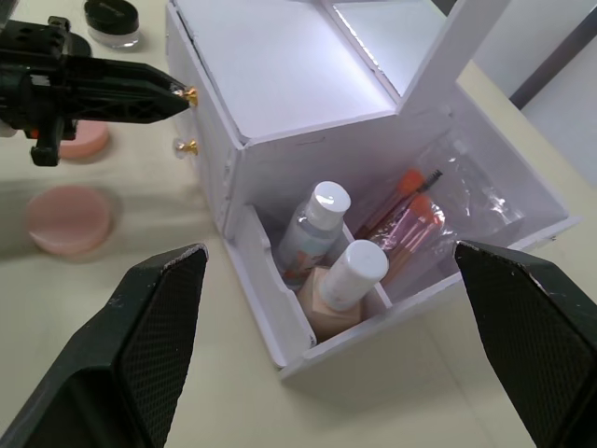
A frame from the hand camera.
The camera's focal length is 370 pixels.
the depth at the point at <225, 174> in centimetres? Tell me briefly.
The point at <225, 174> lies at roughly 24.0cm from the camera.
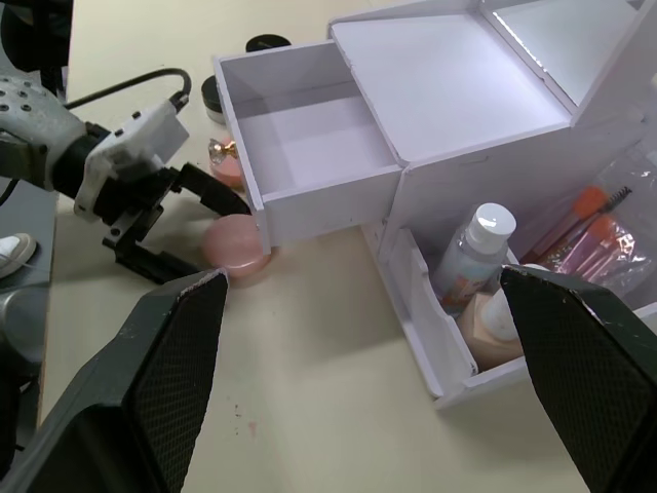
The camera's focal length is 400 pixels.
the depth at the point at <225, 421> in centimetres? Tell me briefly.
The point at <225, 421> lies at roughly 26.3cm from the camera.
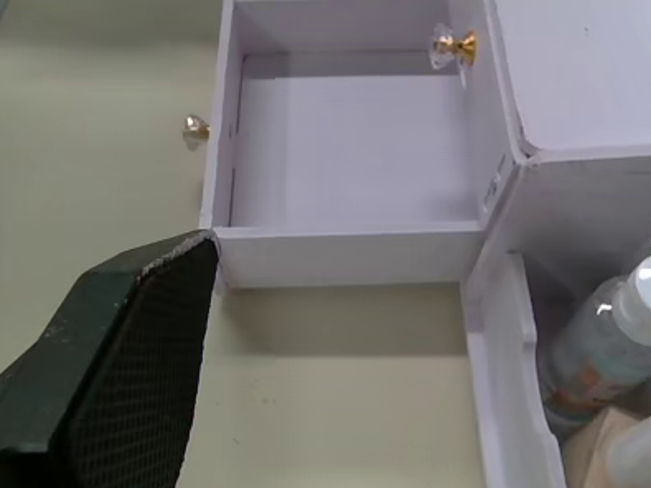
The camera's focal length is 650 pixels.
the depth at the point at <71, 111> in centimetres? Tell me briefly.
The point at <71, 111> lies at roughly 35.1cm from the camera.
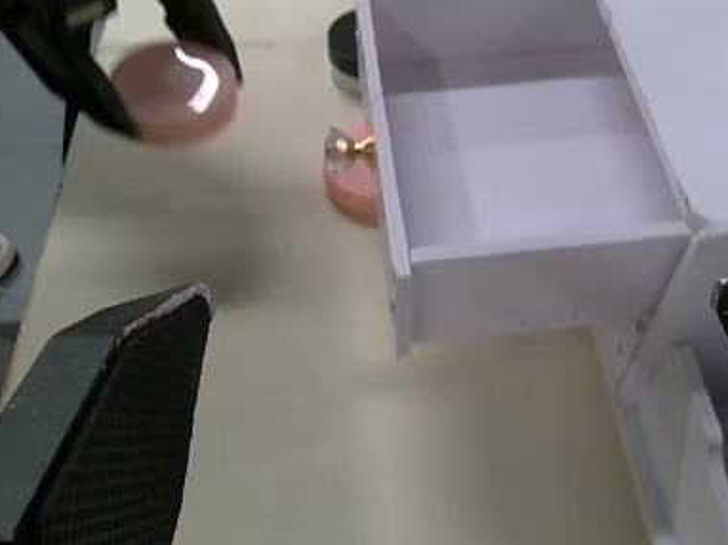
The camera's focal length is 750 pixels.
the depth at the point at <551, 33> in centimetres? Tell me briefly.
The point at <551, 33> lies at roughly 31.1cm from the camera.
